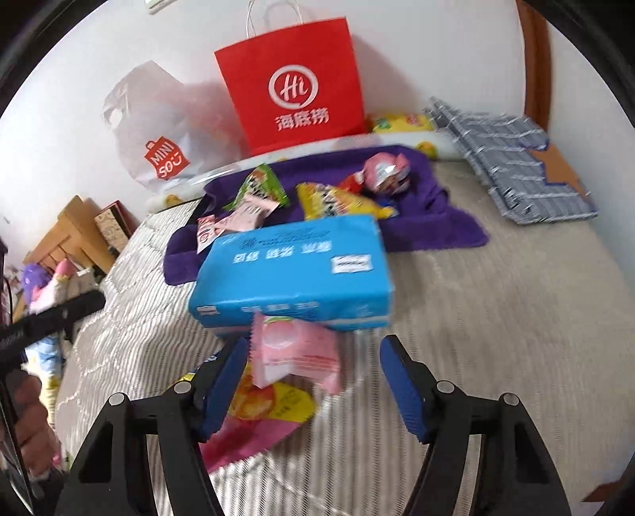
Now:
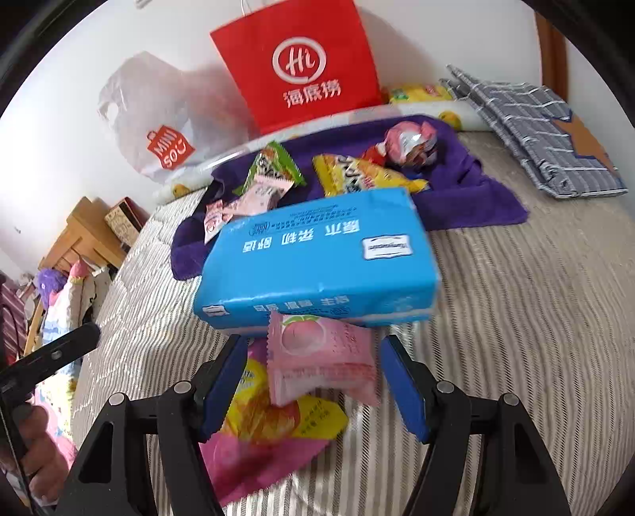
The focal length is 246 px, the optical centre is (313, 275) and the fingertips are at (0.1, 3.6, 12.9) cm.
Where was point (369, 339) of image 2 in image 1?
[335, 338]
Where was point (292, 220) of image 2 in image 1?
[276, 238]
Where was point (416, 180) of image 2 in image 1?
[385, 208]
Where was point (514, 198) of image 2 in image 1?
[475, 224]
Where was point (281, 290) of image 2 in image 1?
[265, 295]
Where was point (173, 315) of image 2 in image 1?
[164, 316]
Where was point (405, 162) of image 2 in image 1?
[378, 190]
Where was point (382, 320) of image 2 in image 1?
[347, 325]
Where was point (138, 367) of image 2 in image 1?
[128, 362]
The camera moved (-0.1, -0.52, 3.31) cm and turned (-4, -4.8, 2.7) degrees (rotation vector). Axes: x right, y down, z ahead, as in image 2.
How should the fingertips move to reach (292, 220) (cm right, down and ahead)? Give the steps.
Match in image 1: (276, 238)
Lens distortion: small
Corrected for the turn = (276, 238) rotated by (4, 4.8, -2.7) degrees = (294, 222)
Disparity in x = 294 - 292 = 2 px, too small to triangulate
Estimated depth ~ 16.5 cm
Right of the camera = (x - centre x) * depth / focal length = (292 - 313) * 16.5 / 246 = -1.4 cm
Down from the camera = (y - centre y) * depth / focal length = (220 - 275) * 16.5 / 246 = -3.7 cm
Offset = (right, down, depth) - fingertips = (-1.4, -3.7, 16.5) - (0.1, 3.6, 12.9) = (-1.5, -7.3, 3.6) cm
Would the fingertips close on that exact spot? no
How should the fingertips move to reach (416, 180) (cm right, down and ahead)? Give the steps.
Match in image 1: (385, 208)
Lens distortion: too large to triangulate
Estimated depth ~ 17.8 cm
Right of the camera ~ 8.5 cm
Down from the camera ~ -7.8 cm
Offset = (right, down, depth) - fingertips = (8.5, -7.8, 17.8) - (0.1, 3.6, 12.9) = (8.4, -11.4, 4.9) cm
Would the fingertips close on that exact spot? no
